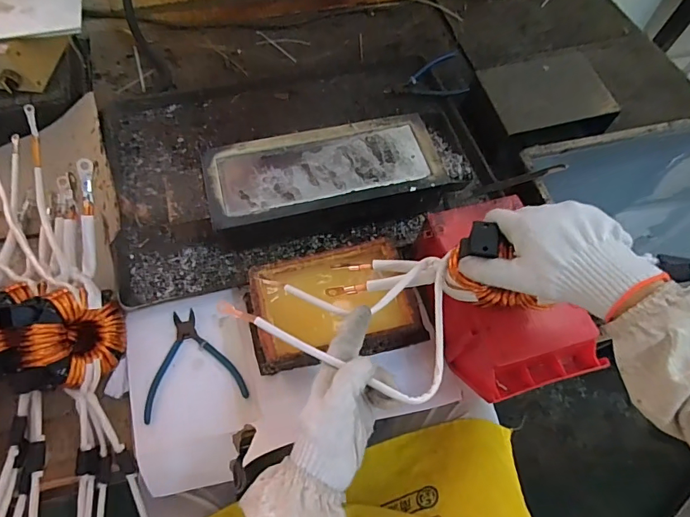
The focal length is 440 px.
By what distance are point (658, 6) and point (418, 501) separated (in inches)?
56.97

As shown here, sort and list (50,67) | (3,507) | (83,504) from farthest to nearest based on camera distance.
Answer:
(50,67) → (83,504) → (3,507)

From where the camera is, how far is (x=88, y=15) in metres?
0.858

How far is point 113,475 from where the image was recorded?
1.727 ft

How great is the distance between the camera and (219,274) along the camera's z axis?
24.74 inches

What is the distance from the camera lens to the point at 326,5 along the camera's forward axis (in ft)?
3.047

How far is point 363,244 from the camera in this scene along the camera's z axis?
1.962 feet

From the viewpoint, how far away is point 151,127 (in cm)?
75.3

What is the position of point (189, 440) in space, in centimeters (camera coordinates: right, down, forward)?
(-19.3, 22.6, 53.4)

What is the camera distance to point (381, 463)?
0.619 m

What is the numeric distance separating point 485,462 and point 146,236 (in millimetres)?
578

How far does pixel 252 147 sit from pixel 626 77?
0.809m

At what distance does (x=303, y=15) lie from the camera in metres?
0.923

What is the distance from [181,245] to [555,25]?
2.969 feet

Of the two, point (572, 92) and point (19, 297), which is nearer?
point (19, 297)

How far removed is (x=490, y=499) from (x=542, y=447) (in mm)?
895

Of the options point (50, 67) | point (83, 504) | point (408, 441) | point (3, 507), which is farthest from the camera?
point (50, 67)

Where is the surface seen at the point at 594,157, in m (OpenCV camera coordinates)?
(0.422, -0.171, 0.755)

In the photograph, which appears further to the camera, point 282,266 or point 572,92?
point 572,92

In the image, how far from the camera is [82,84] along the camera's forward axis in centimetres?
78.7

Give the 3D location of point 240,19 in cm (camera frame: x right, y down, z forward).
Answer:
(-21.9, -49.9, 90.5)

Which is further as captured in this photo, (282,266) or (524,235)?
(282,266)

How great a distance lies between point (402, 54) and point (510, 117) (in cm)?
27.6
